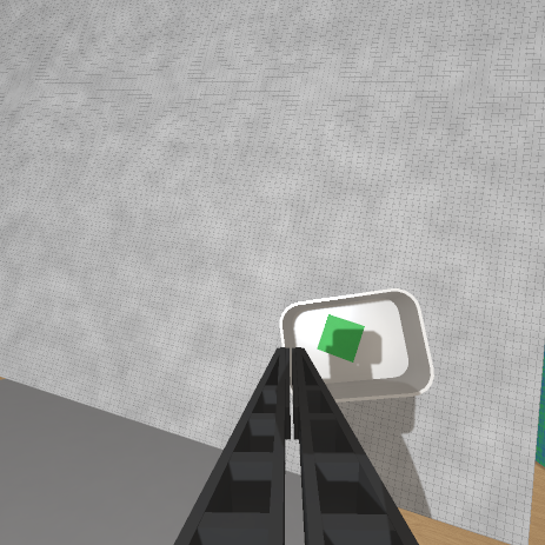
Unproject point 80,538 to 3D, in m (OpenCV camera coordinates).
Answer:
(-0.396, 0.552, 0.516)

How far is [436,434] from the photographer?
330 millimetres

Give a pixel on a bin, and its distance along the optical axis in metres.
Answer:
(380, 349), 0.364 metres

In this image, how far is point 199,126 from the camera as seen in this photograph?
51.7 centimetres

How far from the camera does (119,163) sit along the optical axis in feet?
1.78

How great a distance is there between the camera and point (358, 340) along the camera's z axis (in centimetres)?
32.5

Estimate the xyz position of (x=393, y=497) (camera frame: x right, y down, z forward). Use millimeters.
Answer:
(163, 305, 327)

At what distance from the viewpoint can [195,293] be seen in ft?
1.48

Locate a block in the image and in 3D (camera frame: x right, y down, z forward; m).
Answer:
[340, 338], at (0.089, 0.088, 0.330)

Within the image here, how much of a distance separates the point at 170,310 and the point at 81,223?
0.27 meters

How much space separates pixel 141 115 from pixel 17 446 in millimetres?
986

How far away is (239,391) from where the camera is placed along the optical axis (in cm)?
40.1

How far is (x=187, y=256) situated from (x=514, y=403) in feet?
1.74

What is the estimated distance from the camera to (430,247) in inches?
14.93

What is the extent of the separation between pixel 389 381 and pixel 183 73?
0.68 metres

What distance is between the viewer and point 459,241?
372 mm
